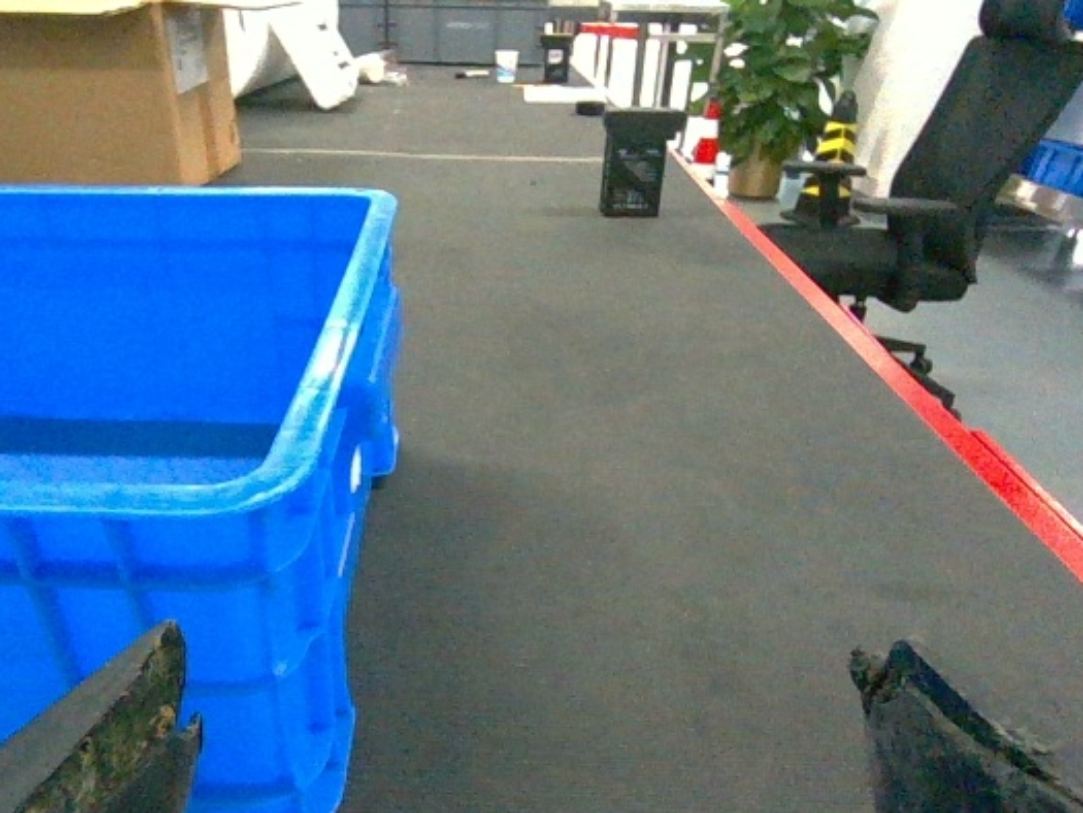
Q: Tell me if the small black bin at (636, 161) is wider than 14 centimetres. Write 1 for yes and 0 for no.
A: 0
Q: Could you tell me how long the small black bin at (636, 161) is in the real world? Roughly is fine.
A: 13 centimetres
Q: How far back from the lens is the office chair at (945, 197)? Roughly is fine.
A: 212 centimetres
